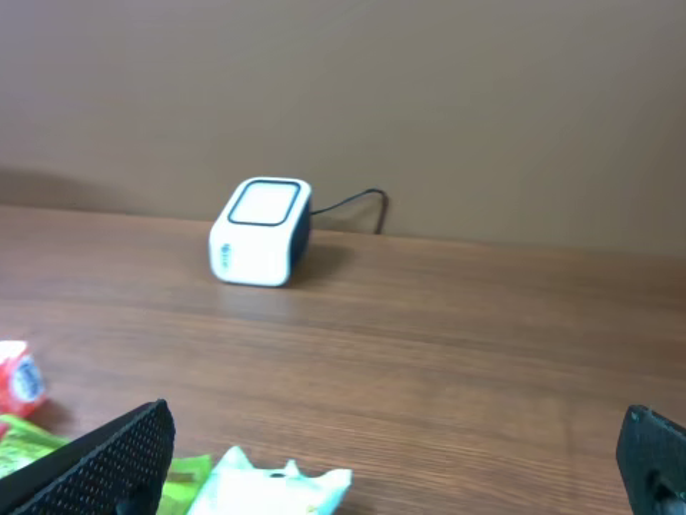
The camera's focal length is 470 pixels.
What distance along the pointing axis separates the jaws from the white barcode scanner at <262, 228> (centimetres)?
38.9cm in the pointing direction.
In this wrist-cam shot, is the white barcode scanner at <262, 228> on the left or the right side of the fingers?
Left, I think.
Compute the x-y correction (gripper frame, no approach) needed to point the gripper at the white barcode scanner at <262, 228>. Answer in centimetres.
Shift 14.5cm left and 10.7cm down.
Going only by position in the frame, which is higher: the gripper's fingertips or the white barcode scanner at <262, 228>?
In the frame, the white barcode scanner at <262, 228> appears higher than the gripper's fingertips.
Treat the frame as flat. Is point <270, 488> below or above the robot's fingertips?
Point <270, 488> appears below the robot's fingertips in the frame.
